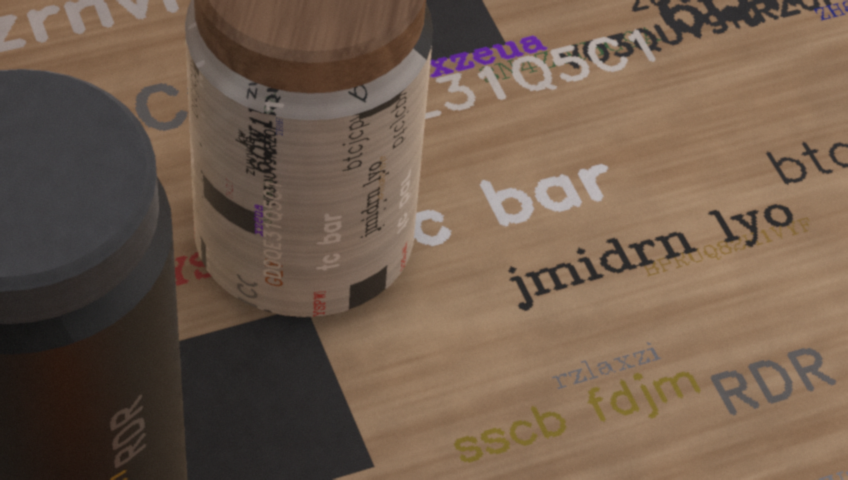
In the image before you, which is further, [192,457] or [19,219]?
[192,457]

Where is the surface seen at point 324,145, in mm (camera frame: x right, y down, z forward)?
(-25, -24, 511)

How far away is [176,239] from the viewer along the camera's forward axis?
0.589 metres

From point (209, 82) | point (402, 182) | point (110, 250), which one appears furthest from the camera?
point (402, 182)

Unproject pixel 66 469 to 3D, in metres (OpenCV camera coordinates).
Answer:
(-0.079, 0.051, 0.449)

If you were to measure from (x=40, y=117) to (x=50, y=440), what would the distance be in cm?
7.0

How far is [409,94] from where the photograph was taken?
1.691 ft

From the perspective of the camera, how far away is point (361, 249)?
1.807 feet

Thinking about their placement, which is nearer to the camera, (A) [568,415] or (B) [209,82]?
(B) [209,82]

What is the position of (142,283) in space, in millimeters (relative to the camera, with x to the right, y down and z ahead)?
(-58, 9, 422)

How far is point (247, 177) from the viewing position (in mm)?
525

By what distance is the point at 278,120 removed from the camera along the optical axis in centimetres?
50.4

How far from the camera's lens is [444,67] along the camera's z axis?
637 mm

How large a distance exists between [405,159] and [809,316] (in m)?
0.133

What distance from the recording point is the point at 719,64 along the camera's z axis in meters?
0.645

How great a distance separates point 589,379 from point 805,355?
63 millimetres

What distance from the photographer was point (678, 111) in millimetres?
632

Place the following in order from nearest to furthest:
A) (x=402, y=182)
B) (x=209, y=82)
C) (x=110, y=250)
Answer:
(x=110, y=250)
(x=209, y=82)
(x=402, y=182)

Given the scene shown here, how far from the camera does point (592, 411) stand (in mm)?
562

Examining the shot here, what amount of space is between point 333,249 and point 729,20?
0.182m

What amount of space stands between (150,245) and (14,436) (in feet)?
0.170

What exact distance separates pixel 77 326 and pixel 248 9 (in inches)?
4.50
